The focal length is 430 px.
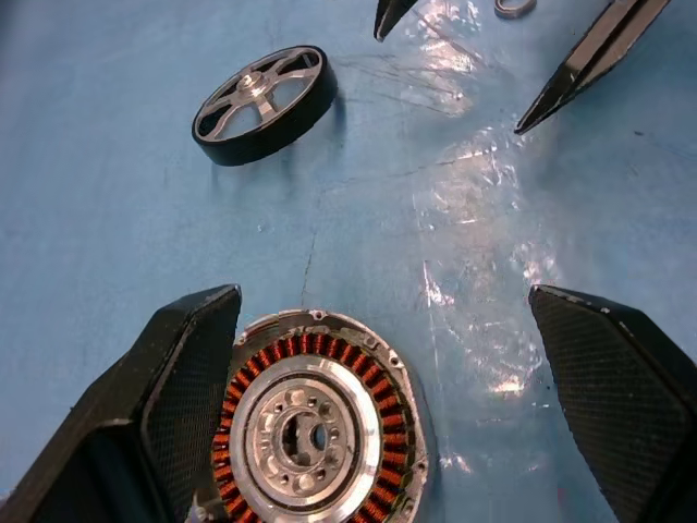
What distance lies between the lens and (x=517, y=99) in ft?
0.643

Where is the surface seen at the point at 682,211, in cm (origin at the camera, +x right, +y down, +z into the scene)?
(12.4, -2.0, 15.7)

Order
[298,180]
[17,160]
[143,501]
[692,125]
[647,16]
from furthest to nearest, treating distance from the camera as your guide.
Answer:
[17,160], [298,180], [692,125], [647,16], [143,501]

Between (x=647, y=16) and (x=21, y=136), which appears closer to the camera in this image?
(x=647, y=16)

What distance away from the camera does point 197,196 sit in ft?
0.821

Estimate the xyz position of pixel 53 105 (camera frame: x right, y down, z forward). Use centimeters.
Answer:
(-23.6, -13.0, 34.0)

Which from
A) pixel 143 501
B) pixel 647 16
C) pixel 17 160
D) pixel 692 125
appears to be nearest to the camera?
pixel 143 501

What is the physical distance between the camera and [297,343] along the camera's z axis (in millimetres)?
167

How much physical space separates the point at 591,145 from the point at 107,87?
330mm

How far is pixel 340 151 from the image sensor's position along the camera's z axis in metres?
0.223

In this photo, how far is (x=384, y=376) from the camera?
151 millimetres

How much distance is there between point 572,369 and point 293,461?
0.104 meters

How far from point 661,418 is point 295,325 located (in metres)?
0.127

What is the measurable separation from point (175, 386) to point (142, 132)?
27.2 centimetres

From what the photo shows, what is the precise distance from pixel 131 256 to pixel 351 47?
0.583ft

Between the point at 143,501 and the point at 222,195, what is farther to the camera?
the point at 222,195

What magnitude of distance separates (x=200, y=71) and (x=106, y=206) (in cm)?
11.0

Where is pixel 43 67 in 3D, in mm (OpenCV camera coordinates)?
(-262, -172, 365)

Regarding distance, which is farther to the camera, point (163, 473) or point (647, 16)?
point (647, 16)

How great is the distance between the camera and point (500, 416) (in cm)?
15.5

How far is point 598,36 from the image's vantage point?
144 millimetres

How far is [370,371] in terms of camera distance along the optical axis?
0.153 meters

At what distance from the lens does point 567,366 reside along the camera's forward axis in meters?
0.089
